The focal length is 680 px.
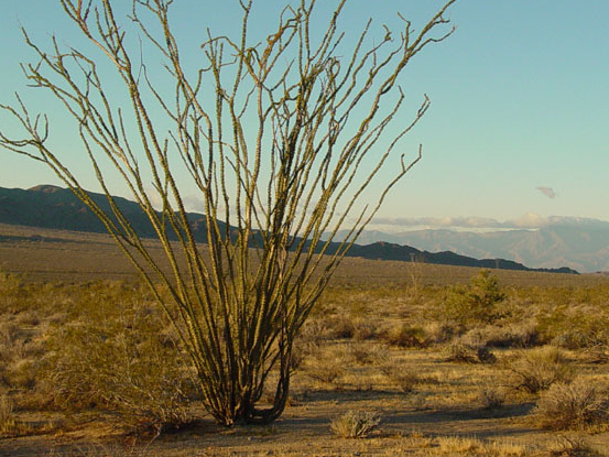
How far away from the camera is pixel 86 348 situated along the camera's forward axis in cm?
909

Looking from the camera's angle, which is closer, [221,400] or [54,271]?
[221,400]

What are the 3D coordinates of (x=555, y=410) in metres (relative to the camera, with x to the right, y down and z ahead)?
(3.18, 2.30, 8.51)

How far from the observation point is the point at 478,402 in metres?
10.2

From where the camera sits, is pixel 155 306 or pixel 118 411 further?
pixel 155 306

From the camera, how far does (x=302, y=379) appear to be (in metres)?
12.2

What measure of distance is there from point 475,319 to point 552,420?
13.9 metres

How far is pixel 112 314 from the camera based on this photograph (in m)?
14.7

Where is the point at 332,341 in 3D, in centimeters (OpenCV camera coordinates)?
(74, 299, 1802)

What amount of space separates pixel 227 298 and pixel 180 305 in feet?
1.62

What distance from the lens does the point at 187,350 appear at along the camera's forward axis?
24.8ft

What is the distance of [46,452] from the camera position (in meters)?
7.53

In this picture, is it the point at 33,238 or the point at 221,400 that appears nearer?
the point at 221,400

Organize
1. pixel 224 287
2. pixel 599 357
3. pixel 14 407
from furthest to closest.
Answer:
pixel 599 357 → pixel 14 407 → pixel 224 287

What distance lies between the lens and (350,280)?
177 ft

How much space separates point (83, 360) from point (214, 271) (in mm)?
2711

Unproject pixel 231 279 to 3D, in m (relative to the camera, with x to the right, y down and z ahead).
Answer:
(-0.76, 0.53, 7.23)

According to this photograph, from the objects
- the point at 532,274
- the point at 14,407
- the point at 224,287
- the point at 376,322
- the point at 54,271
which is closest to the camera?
the point at 224,287

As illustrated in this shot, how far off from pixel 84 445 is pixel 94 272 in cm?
4459

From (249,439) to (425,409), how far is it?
3.38m

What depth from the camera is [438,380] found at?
12.2 meters

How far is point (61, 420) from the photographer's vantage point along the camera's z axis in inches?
352

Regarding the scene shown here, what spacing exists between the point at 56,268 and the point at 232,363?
1909 inches
